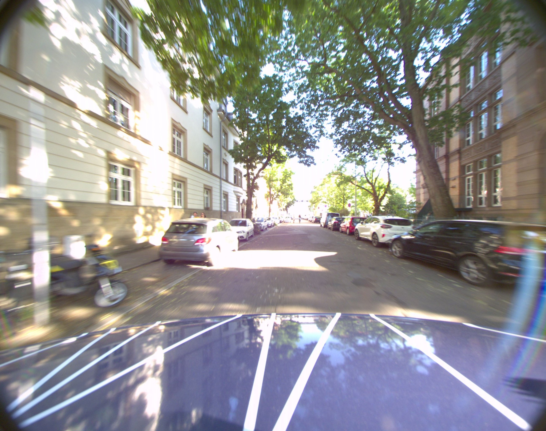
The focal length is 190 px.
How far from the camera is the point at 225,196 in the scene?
19742mm

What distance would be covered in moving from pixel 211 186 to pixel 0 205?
11634 mm

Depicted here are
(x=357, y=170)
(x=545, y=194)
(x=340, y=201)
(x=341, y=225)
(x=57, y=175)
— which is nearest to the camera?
(x=57, y=175)

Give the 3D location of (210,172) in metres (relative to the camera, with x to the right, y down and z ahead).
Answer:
(-5.27, -3.75, 15.92)

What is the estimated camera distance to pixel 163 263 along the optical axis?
5.75m

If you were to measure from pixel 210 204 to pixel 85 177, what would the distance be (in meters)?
9.64

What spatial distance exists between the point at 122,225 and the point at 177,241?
379cm

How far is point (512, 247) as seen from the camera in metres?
3.70

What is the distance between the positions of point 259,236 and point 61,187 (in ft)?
38.7

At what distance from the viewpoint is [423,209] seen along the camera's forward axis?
18.7 meters

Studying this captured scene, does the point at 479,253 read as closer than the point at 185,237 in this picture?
Yes

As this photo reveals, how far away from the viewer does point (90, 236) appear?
21.3ft

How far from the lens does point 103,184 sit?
22.9 feet

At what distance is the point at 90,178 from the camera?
6591 millimetres

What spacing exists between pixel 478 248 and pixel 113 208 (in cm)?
1132

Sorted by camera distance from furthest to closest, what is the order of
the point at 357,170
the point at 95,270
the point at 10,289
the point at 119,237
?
the point at 357,170 > the point at 119,237 > the point at 95,270 > the point at 10,289

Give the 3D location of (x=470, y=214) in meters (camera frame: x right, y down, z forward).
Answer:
(15.13, -0.22, 14.78)

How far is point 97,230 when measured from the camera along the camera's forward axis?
265 inches

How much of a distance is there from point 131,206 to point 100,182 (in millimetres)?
1726

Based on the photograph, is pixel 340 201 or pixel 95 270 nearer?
pixel 95 270

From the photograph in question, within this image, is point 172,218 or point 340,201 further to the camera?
point 340,201

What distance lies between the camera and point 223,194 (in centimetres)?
1900

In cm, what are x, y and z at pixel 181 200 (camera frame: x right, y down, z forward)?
(-588, -110, 1216)
